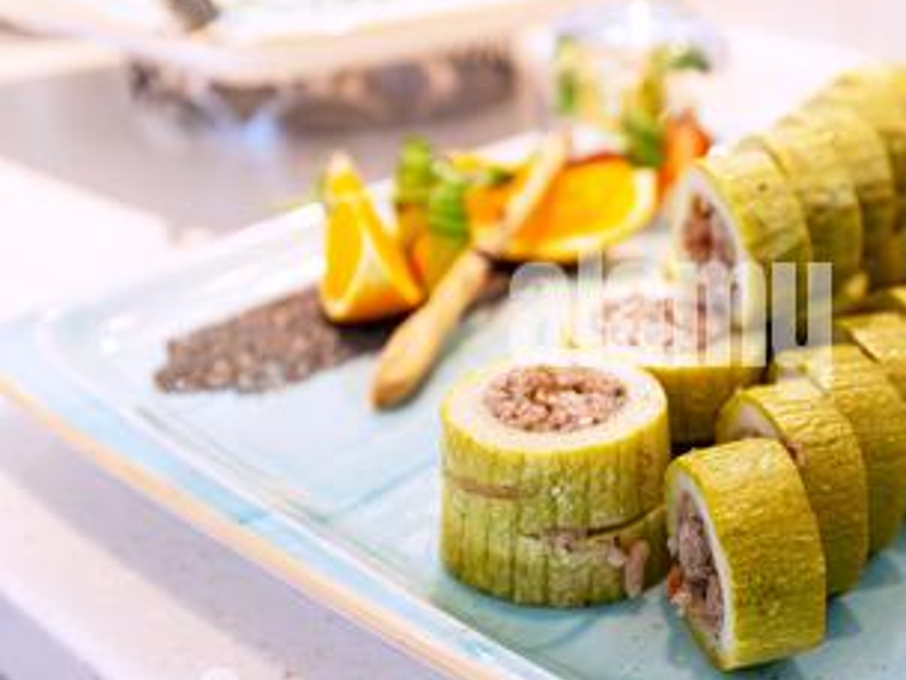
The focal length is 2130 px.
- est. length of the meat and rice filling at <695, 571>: 1.3 inches
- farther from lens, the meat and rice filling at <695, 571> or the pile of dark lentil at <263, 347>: The pile of dark lentil
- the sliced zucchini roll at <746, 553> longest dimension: 2.0 inches
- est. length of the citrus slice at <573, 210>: 2.5 inches
